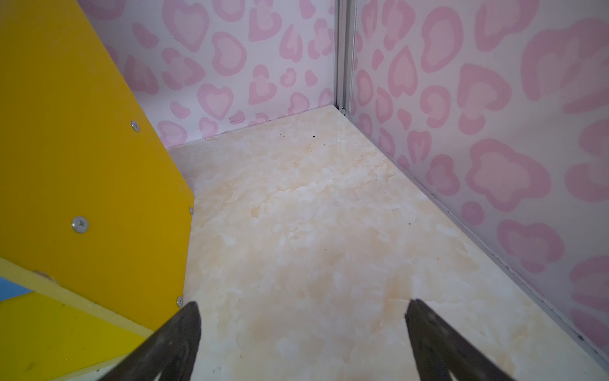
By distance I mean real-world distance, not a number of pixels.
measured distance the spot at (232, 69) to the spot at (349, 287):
44.2 cm
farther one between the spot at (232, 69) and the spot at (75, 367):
the spot at (232, 69)
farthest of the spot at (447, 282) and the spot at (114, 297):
the spot at (447, 282)
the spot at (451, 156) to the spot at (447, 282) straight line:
18.5 cm
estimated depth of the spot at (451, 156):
32.5 cm
